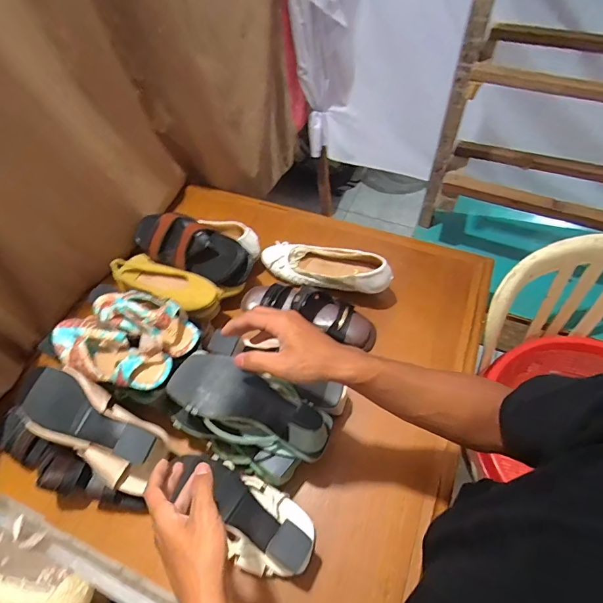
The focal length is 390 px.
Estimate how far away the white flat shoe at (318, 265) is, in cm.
78.6
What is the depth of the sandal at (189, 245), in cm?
77.2
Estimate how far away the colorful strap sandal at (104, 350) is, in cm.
58.9
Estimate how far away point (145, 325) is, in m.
0.590
